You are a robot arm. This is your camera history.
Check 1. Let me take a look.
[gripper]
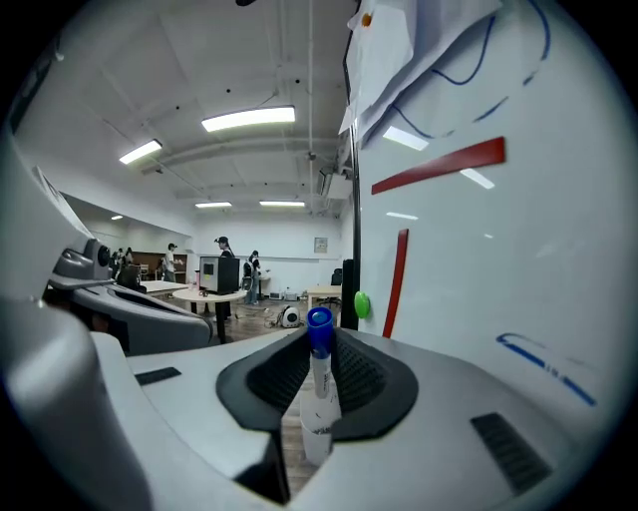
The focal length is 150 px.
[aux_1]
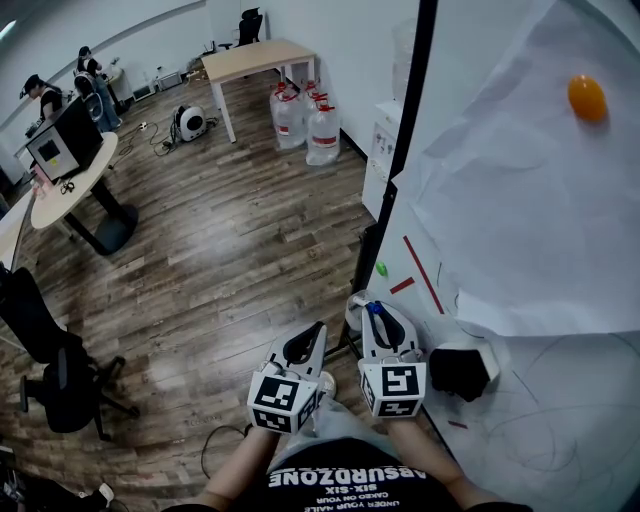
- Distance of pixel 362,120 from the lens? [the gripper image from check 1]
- Somewhere near 0.14 m.
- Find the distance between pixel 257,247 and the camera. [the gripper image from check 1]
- The camera is 4.55 m from pixel 257,247.
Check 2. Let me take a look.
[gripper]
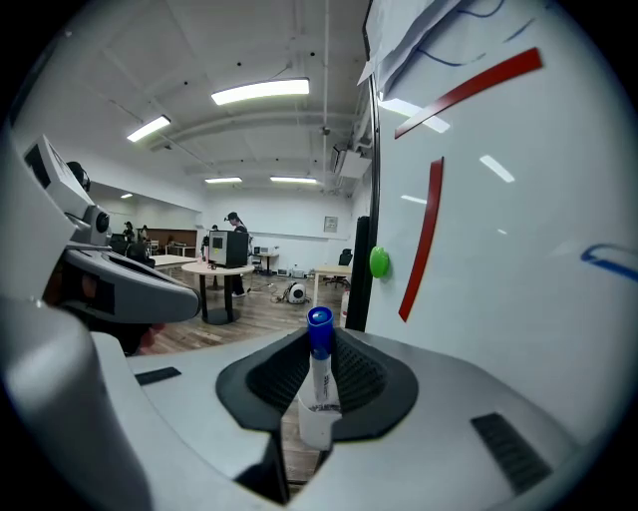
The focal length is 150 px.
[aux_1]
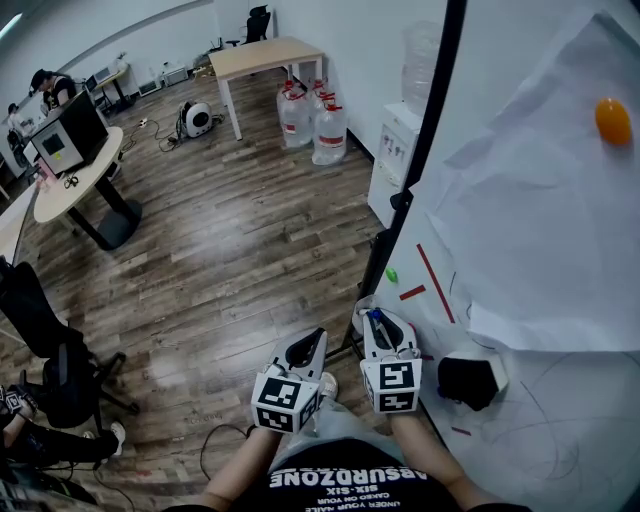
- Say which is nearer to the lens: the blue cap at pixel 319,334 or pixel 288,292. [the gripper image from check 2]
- The closer one is the blue cap at pixel 319,334.
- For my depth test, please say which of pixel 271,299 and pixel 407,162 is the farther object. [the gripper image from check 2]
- I'd go with pixel 271,299.
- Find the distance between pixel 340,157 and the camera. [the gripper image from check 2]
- 2.64 m or so.
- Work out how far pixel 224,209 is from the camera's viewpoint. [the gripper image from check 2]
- About 4.46 m from the camera.
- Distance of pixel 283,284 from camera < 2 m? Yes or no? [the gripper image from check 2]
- no
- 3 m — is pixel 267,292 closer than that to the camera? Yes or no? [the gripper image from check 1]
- no
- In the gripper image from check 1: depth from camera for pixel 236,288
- Roughly 1.91 m.
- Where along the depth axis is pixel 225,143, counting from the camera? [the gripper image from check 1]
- I'd say 2.24 m.
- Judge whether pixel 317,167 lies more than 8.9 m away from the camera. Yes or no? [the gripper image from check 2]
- no
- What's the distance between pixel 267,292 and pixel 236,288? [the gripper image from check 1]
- Looks like 2.92 m.
